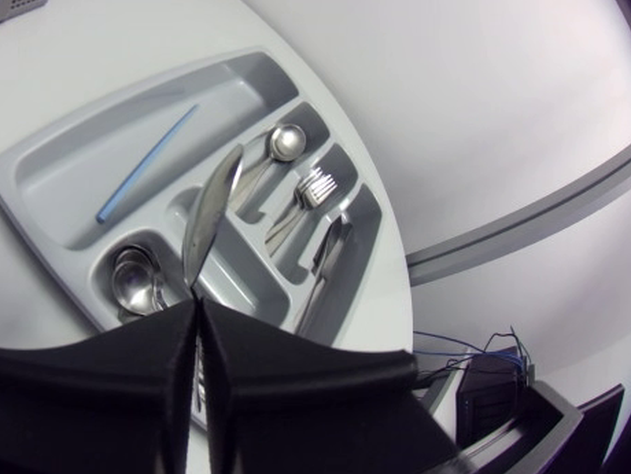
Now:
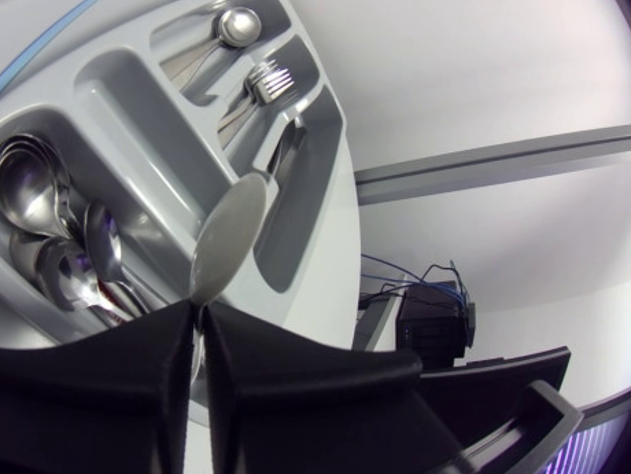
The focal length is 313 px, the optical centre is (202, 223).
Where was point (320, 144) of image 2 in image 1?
[363, 236]
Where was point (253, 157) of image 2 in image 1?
[298, 256]
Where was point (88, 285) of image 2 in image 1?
hidden
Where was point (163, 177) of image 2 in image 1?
[228, 275]
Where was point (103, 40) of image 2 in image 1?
[184, 180]
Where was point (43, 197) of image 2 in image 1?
[145, 290]
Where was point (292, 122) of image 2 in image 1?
[338, 220]
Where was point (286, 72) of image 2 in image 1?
[329, 177]
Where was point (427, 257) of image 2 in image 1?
[489, 327]
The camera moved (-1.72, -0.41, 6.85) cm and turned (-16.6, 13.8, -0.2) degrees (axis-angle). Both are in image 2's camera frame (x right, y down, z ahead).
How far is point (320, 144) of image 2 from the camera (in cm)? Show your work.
Same point in image 1: (363, 236)
Lens distortion: too large to triangulate
Depth: about 32.3 cm
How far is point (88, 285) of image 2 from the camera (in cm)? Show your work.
Same point in image 1: hidden, so can't triangulate
Depth: about 12.5 cm
